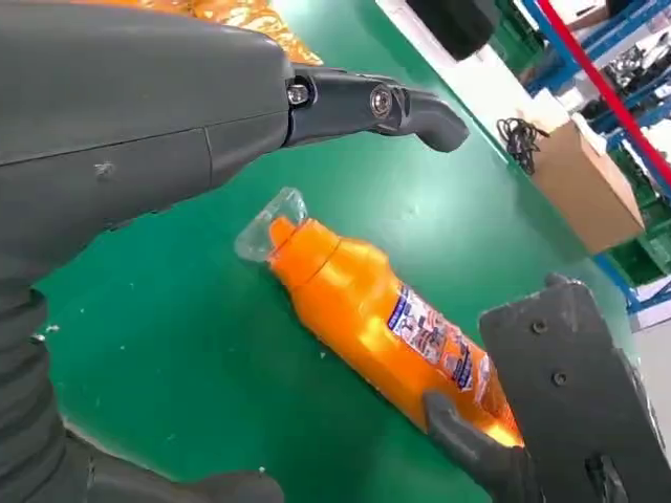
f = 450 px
The distance from the camera to the point at [320, 321] comes out to 32cm.
As far as I can tell, the point at [310, 329] is 33cm from the camera.
Of the point at [283, 474] and the point at [385, 405], the one sitting further away is the point at [385, 405].
The distance from the camera to the point at [450, 421] comes out to 30cm.
